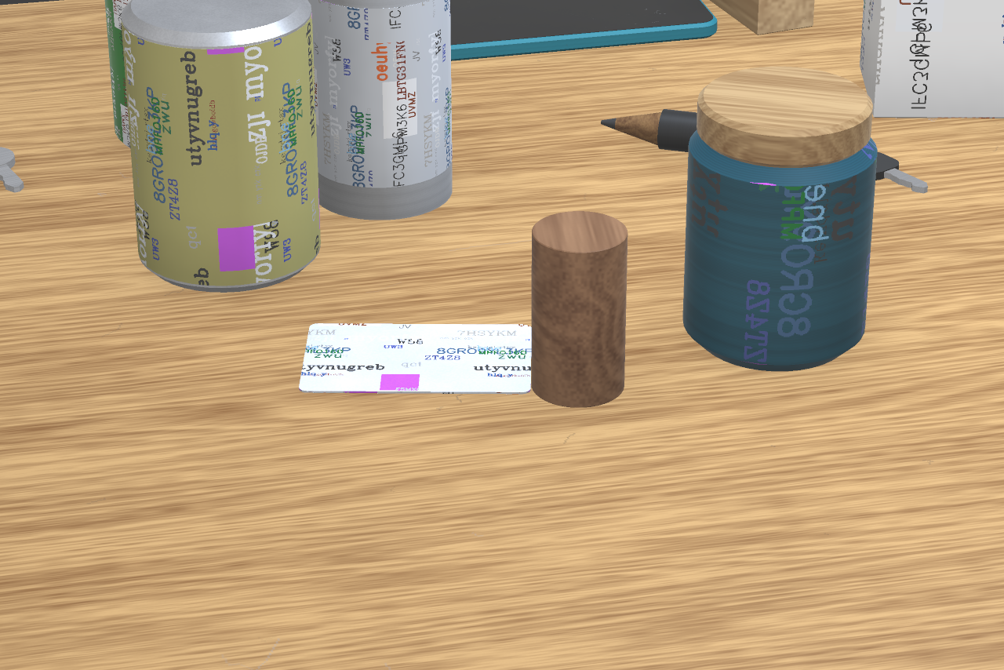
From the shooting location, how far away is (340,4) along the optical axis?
42.10 inches

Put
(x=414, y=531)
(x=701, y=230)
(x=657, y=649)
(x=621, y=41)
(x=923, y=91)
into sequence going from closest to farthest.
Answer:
(x=657, y=649), (x=414, y=531), (x=701, y=230), (x=923, y=91), (x=621, y=41)

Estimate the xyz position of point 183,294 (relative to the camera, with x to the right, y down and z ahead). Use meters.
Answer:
(-0.126, -0.016, 1.050)

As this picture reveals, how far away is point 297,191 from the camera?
3.426 ft

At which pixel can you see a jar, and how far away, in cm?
(779,218), 95.7 cm

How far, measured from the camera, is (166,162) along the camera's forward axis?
102.7cm

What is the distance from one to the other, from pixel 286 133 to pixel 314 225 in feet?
0.164

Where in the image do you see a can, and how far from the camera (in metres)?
(223,140), 1.017 metres

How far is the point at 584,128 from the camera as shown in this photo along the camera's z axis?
3.925ft

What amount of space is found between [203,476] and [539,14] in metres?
0.445

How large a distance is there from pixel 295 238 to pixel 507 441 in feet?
0.506

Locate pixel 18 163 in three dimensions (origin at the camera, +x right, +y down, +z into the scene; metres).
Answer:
(-0.213, -0.075, 1.163)

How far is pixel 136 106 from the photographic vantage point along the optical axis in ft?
3.371

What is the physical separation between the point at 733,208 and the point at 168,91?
22.3 cm

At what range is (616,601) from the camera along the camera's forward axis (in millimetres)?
856

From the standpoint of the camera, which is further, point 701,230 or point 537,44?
point 537,44

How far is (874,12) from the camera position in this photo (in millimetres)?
1205

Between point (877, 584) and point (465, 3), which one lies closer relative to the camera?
point (877, 584)

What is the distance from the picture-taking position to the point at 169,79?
39.70 inches
